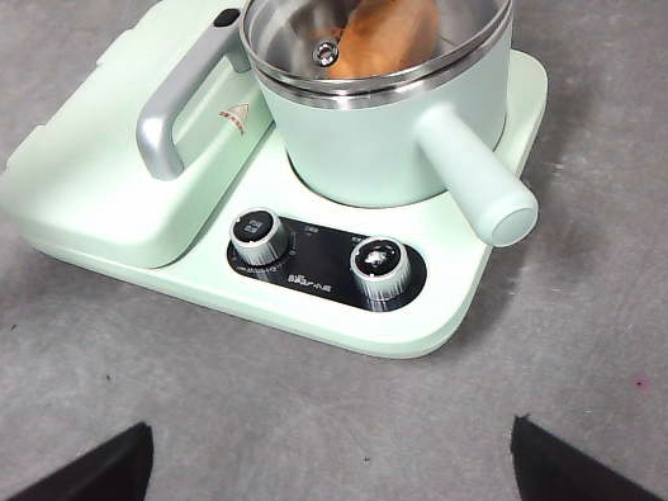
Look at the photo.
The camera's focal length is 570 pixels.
- Tell me the distance between the camera and the orange-brown potato at x=391, y=34. Use millimeters.
- 333 mm.
- left or right of the jaws: the knob at x=379, y=260
- Right.
- Tell me the end-effector-frame translation to the lid at x=337, y=47. Use millimeters.
- Right: 4 mm, up: 90 mm and forward: 266 mm.
- What side-to-side motion aligns the claw with the orange-brown potato at x=391, y=34? Use millimeters.
- Right: 35 mm.
- Work out whether, in its camera frame, the gripper shifts up or down to point straight at the orange-brown potato at x=391, y=34.
- Up.
